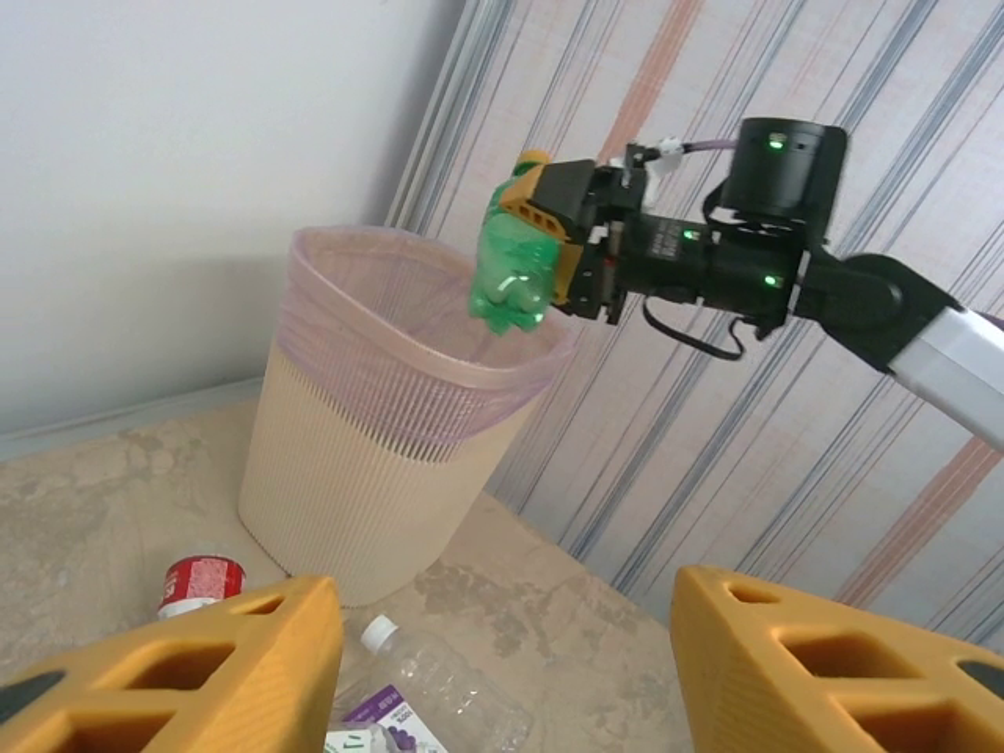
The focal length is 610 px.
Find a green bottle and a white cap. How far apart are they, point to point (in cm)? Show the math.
Green bottle: at (518, 254), depth ~ 44.0 cm
White cap: at (381, 628), depth ~ 54.1 cm
Difference in the image plane ~ 33.3 cm
Depth difference = 54.1 - 44.0 = 10.1 cm
Distance = sqrt(difference in the image plane**2 + depth difference**2) = sqrt(33.3**2 + 10.1**2) = 34.8 cm
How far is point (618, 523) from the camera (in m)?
0.855
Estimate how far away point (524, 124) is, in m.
0.826
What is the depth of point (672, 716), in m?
0.651
